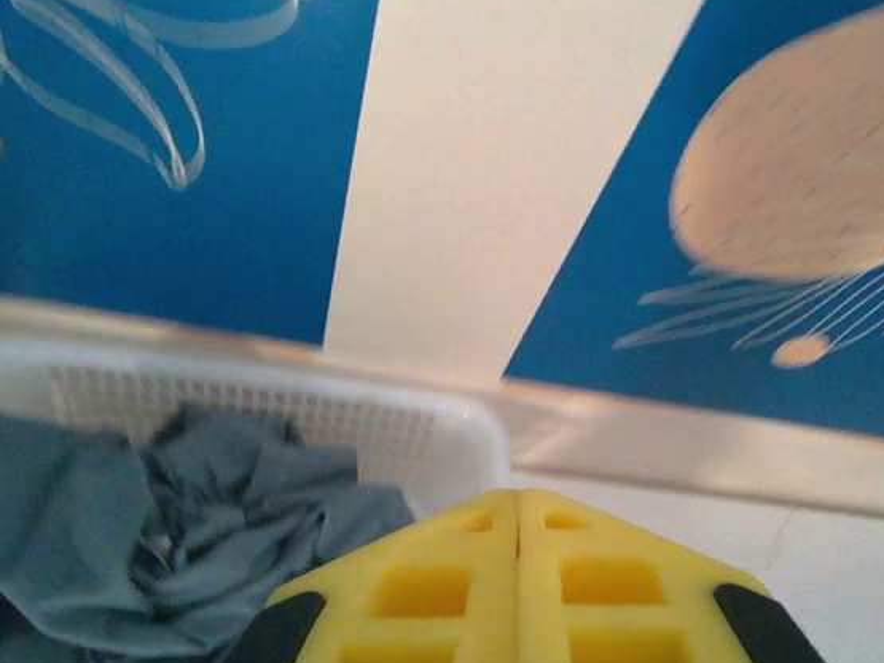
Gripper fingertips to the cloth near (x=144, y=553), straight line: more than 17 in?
nope
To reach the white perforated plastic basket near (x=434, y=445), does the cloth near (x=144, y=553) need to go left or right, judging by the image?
right
